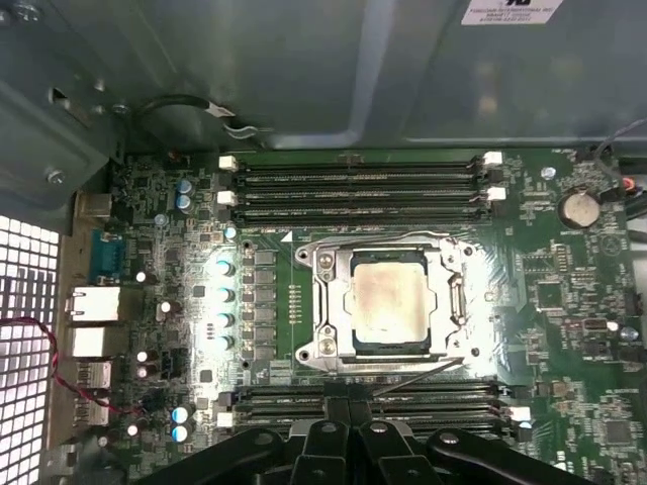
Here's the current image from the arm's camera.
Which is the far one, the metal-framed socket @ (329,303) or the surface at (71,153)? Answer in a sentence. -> Given the metal-framed socket @ (329,303) and the surface at (71,153), the farther one from the lens is the metal-framed socket @ (329,303).
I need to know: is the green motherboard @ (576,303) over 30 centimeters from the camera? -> No.
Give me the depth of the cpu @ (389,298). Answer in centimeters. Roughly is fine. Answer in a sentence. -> The picture puts the cpu @ (389,298) at a depth of 22 centimeters.
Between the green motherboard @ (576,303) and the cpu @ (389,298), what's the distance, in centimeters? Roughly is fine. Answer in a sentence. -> The green motherboard @ (576,303) and the cpu @ (389,298) are 11 centimeters apart.
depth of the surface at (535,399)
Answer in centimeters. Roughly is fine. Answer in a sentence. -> In camera coordinates, the surface at (535,399) has a depth of 22 centimeters.
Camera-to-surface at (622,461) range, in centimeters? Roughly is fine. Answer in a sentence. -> The surface at (622,461) lies at roughly 21 centimeters from the camera.
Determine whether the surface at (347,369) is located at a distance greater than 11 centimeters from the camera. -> Yes.
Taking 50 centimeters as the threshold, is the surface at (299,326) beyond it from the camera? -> No.
